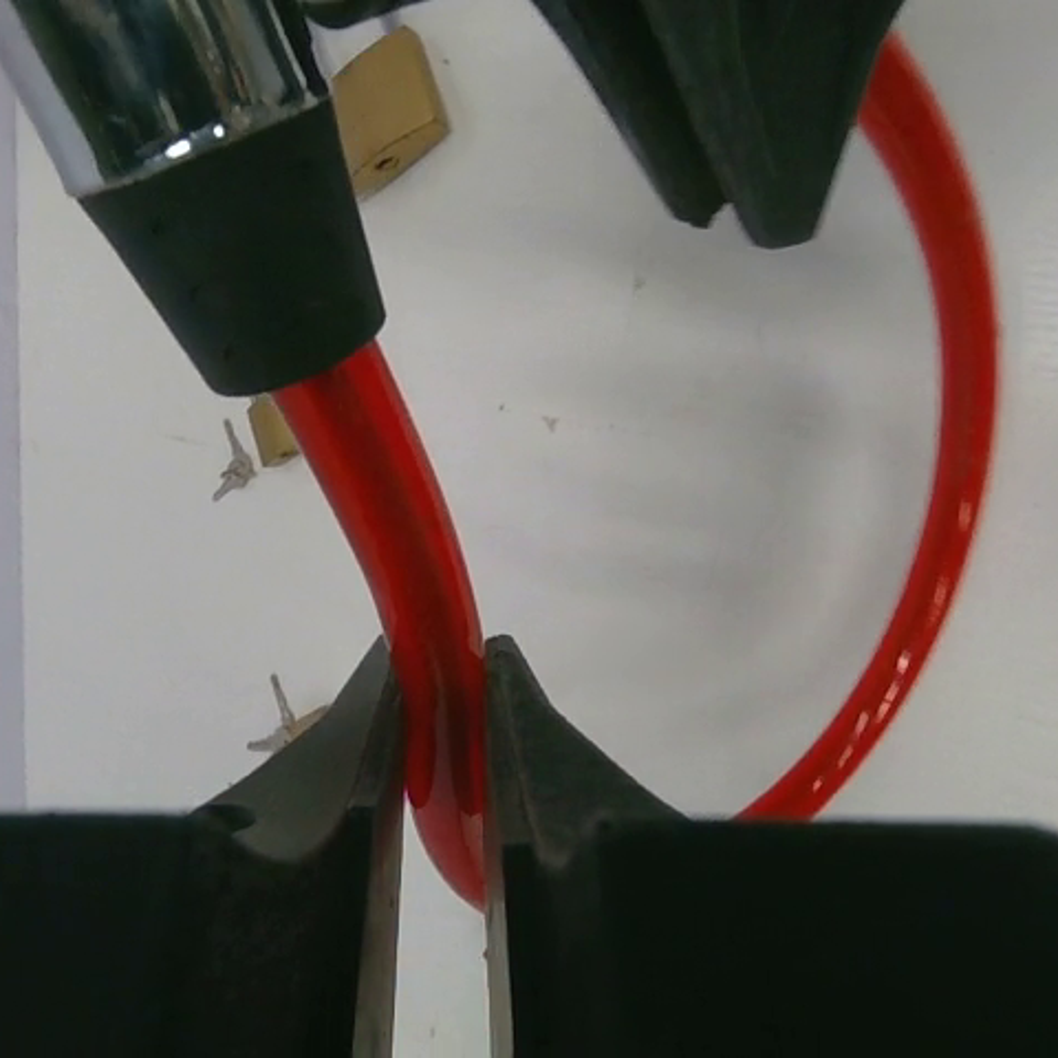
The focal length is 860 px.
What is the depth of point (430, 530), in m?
0.104
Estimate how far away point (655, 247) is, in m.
0.298
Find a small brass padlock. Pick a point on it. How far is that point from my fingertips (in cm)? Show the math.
Where the fingertips would meet: at (445, 648), depth ≈ 14.9 cm
Small brass padlock: at (389, 109), depth ≈ 34.0 cm
Forward = object depth - fingertip depth = 34.0 - 14.9 = 19.1 cm
Right of the fingertips ≈ -2.7 cm
Down from the fingertips ≈ -19.1 cm
Distance = √(forward² + right² + down²) = √(19.1² + (-2.7)² + (-19.1)²) = 27.1 cm
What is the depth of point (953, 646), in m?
0.257
